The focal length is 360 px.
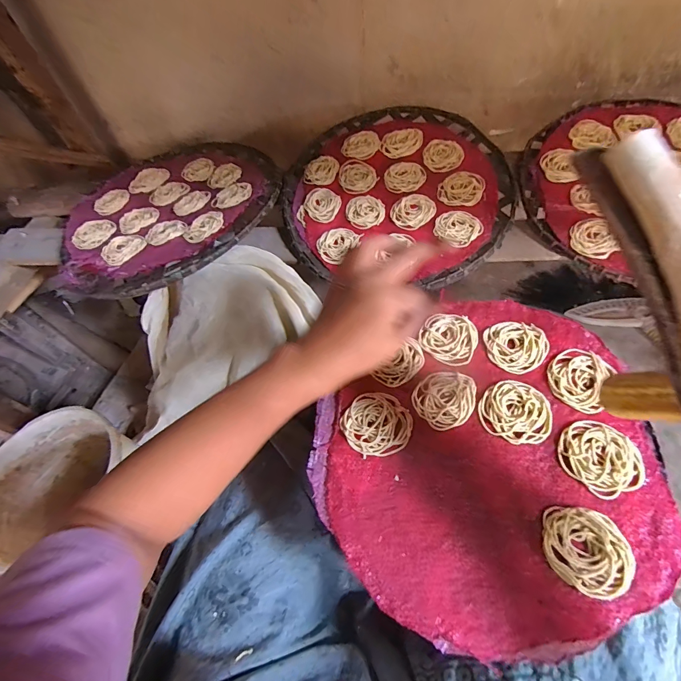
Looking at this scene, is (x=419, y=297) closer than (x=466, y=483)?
Yes

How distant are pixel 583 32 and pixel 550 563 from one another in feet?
2.987

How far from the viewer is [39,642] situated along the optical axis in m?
0.189

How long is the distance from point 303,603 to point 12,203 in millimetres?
974

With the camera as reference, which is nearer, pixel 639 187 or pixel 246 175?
pixel 639 187

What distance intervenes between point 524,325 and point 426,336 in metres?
0.117

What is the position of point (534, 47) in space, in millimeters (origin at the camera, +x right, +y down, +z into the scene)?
(382, -579, 710)

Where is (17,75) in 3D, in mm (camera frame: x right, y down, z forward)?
(-684, -561, 760)

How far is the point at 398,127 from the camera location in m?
0.692

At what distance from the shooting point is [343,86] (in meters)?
0.814

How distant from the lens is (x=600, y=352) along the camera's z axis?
1.339 ft

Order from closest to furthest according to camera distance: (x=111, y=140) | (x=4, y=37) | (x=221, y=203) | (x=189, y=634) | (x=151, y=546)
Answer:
1. (x=151, y=546)
2. (x=189, y=634)
3. (x=221, y=203)
4. (x=4, y=37)
5. (x=111, y=140)

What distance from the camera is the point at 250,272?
537 mm

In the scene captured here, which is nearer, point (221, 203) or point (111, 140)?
point (221, 203)

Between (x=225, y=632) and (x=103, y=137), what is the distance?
1.235m

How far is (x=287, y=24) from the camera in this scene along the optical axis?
0.735 meters

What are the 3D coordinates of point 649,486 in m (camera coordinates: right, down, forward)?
(0.279, 0.132, 0.325)

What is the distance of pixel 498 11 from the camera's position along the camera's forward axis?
67.9 centimetres

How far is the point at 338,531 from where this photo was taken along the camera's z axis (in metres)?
0.330

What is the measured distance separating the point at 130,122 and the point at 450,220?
0.868 meters

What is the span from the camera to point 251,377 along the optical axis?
0.308m

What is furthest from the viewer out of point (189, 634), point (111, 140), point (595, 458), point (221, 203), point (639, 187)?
point (111, 140)

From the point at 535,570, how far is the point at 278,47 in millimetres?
995
